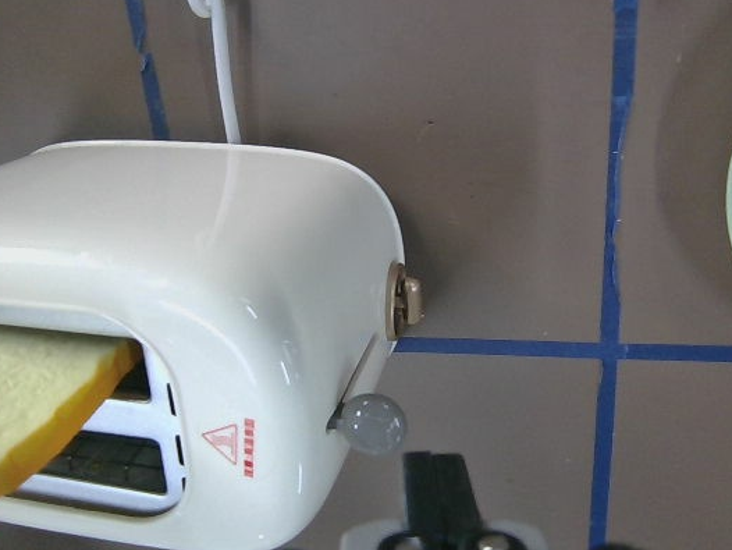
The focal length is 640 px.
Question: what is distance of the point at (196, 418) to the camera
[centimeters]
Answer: 22.2

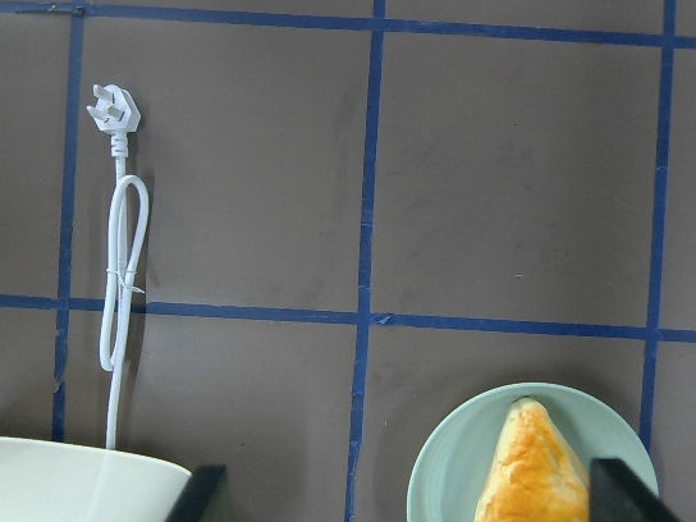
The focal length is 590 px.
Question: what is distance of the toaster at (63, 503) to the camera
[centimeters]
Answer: 43.1

